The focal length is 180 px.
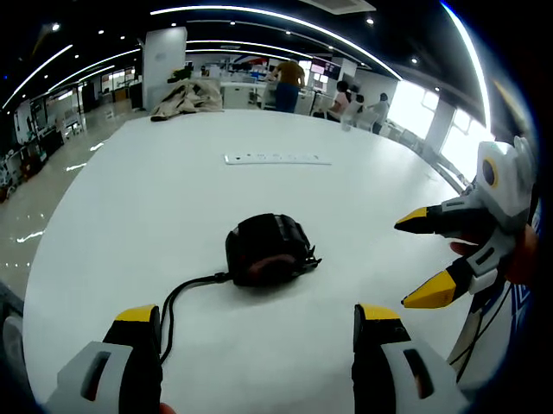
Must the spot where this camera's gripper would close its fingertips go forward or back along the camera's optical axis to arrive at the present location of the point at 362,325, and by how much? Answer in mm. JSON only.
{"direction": "back", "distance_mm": 40}

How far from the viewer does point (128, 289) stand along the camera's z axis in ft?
0.562

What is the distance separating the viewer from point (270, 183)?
0.369 m

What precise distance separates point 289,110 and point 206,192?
9.844 feet

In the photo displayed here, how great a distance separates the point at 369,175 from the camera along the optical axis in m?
0.505

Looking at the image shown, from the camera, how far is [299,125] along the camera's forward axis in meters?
0.758

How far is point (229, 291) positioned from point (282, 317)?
6.9 centimetres

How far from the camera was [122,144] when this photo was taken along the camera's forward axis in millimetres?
438

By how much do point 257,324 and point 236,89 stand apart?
3.293 m

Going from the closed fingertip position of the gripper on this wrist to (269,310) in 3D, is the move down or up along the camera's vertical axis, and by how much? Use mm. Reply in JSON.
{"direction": "down", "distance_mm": 47}

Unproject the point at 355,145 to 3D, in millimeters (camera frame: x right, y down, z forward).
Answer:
(411, -334, 720)

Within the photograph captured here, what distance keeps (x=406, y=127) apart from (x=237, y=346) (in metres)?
5.584

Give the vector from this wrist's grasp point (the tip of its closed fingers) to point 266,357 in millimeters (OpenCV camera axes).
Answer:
(-2, 88, 37)

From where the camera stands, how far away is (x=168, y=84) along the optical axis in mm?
750

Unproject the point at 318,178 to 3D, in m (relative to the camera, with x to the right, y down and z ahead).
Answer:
(0.125, -0.093, 0.415)

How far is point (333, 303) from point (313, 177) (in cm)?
29.5

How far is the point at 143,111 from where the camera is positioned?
322.7 centimetres

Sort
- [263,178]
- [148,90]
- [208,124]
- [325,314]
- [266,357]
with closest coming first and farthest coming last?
[266,357]
[325,314]
[263,178]
[208,124]
[148,90]

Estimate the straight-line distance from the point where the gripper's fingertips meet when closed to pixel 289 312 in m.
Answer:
0.097

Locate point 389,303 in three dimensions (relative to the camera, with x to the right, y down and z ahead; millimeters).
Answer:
(187, 129, 210)

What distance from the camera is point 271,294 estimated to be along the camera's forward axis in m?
0.207

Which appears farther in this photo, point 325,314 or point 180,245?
point 180,245

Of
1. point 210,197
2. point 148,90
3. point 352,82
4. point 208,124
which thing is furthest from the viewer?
point 352,82

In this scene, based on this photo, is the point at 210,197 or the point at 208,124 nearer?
the point at 210,197

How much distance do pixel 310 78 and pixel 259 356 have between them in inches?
161.25

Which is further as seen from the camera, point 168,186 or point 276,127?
point 276,127

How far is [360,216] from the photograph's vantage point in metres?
0.341
